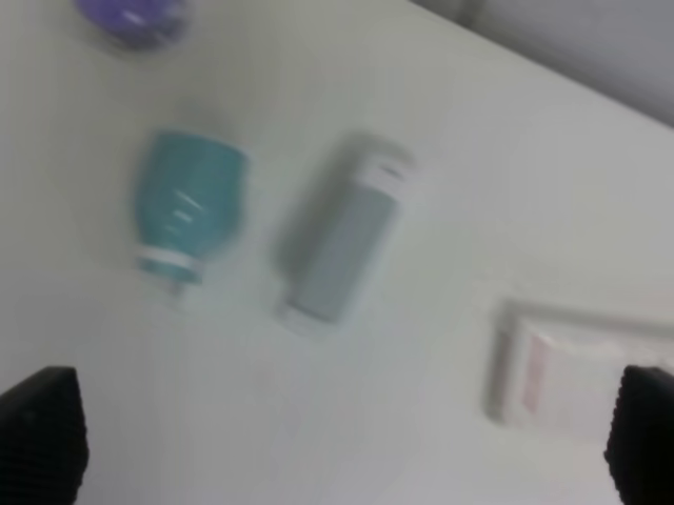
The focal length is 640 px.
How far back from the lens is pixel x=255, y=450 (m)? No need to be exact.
0.44 m.
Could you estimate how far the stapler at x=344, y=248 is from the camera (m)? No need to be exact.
0.46 m.
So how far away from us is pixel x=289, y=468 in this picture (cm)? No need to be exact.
43 cm.
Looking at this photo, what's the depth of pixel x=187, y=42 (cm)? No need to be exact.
49 cm.
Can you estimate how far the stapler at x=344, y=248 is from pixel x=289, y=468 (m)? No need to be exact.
0.15 m.
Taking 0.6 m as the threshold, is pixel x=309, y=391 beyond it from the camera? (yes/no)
No.
